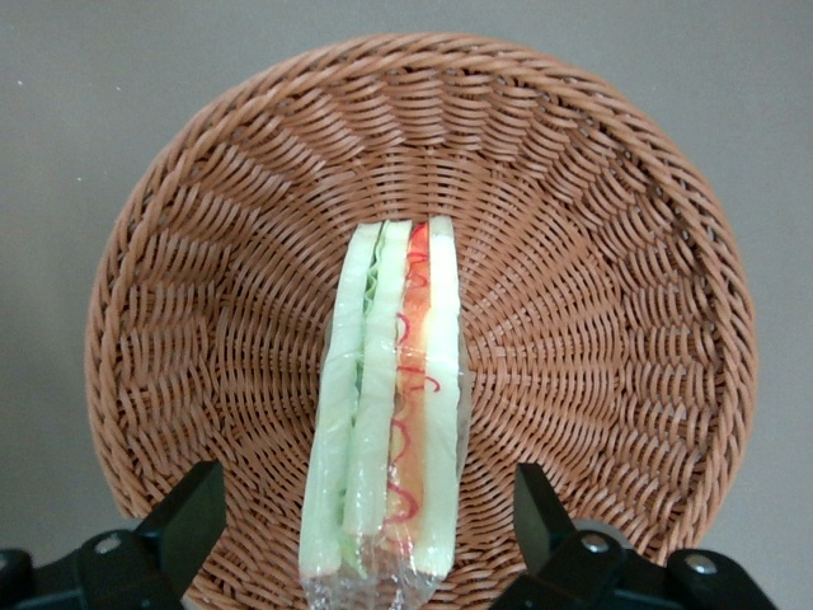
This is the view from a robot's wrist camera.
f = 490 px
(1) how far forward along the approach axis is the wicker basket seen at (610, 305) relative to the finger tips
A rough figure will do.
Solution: It's 10 centimetres.
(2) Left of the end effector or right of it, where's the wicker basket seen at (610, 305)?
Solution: That's right.
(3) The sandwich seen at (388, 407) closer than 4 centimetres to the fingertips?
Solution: yes
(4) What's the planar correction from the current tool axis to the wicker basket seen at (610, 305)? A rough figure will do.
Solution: You'd move 12 centimetres to the right and 4 centimetres up.
